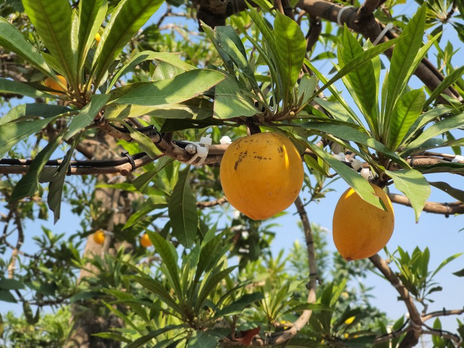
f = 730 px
The physical width of the ripe yellow fruit at 261,174 comes out to 0.085 m.
At full length, the green leaf at 403,61 measures close to 0.141 m.
The photo places the green leaf at 403,61 at a depth of 0.767 m.
